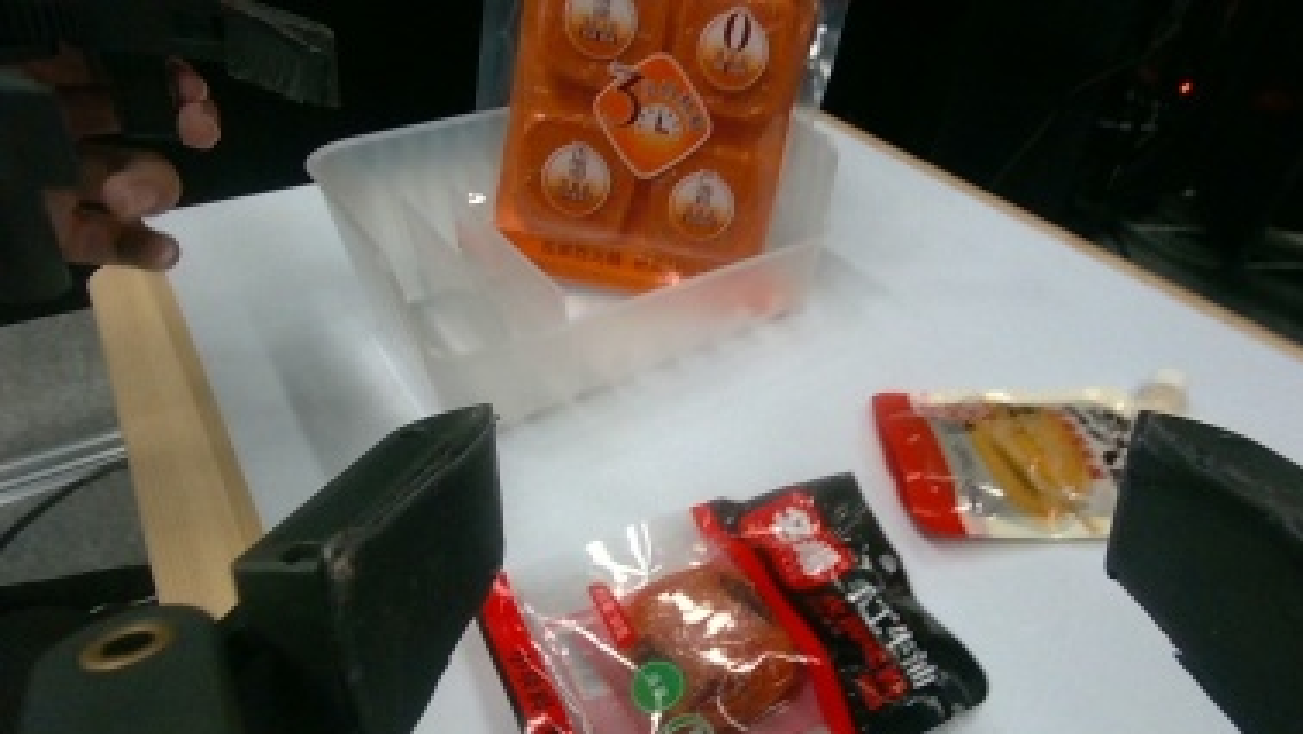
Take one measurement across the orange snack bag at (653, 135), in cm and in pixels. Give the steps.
Physical size ≈ 14.5 cm
Edges: (511, 117), (781, 153)
Size in pixels = sqrt((781 - 511)^2 + (153 - 117)^2) = 272 px
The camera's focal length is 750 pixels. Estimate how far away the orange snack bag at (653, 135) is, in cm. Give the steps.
Depth = focal length * physical size / size in pixels = 750 * 14.5 / 272 = 40.0 cm
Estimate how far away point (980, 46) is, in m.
1.477
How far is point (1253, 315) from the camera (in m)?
1.600
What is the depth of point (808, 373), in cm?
39.2
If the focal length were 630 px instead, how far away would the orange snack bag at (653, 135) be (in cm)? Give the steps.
Depth = focal length * physical size / size in pixels = 630 * 14.5 / 272 = 33.6 cm
